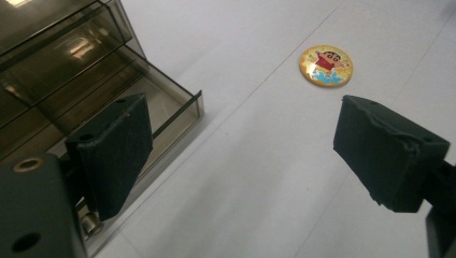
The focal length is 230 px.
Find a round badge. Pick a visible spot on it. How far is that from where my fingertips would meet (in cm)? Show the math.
Where the fingertips would meet: at (238, 119), depth ≈ 10.8 cm
Round badge: at (325, 63), depth ≈ 19.9 cm
Forward = object depth - fingertip depth = 19.9 - 10.8 = 9.1 cm
Right of the fingertips ≈ 7.8 cm
Down from the fingertips ≈ -5.1 cm
Straight-line distance = √(forward² + right² + down²) = √(9.1² + 7.8² + (-5.1)²) = 13.0 cm
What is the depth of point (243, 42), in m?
0.217
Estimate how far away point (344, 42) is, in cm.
21.8
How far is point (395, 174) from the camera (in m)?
0.068
